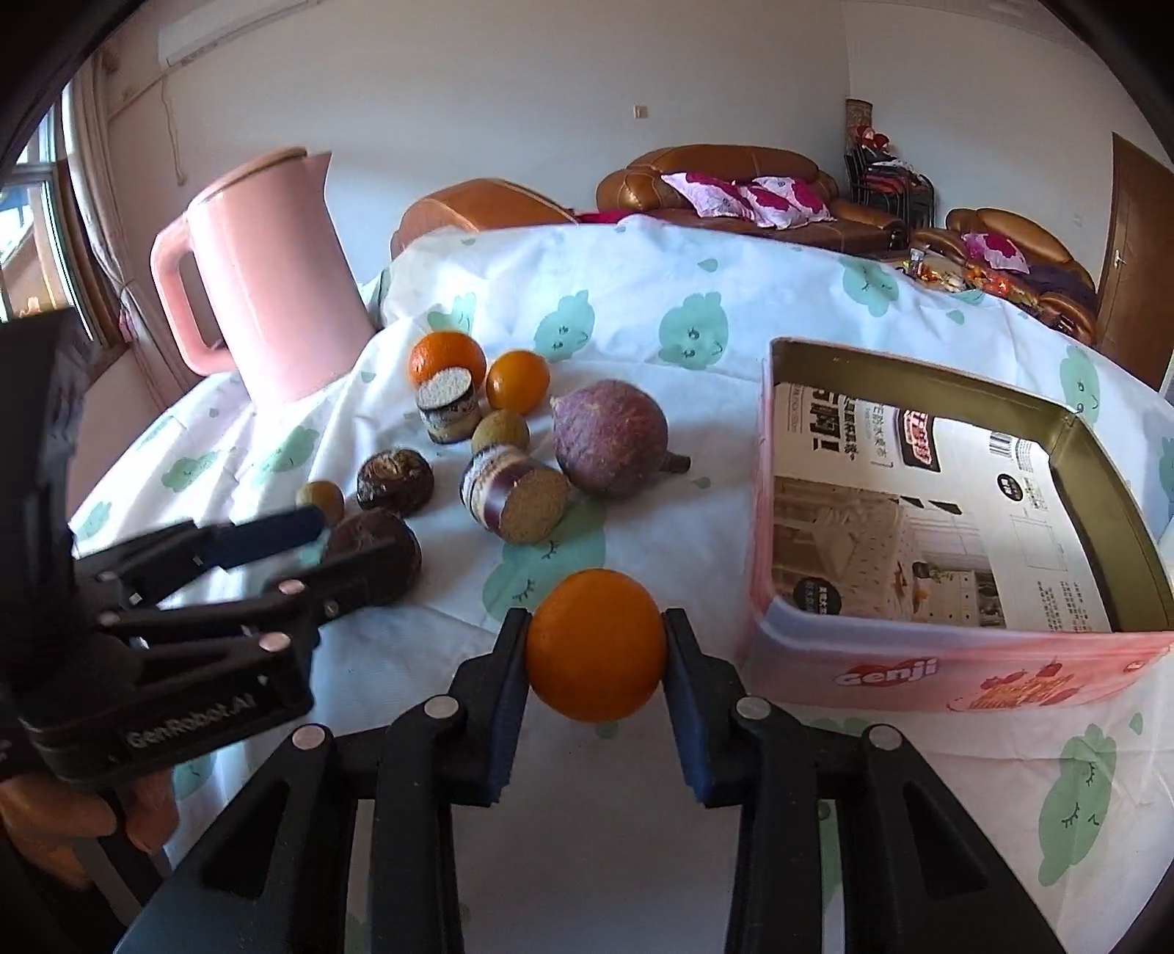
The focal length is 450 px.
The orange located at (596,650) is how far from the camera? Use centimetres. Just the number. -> 9.9
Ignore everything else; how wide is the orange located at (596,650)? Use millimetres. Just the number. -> 34
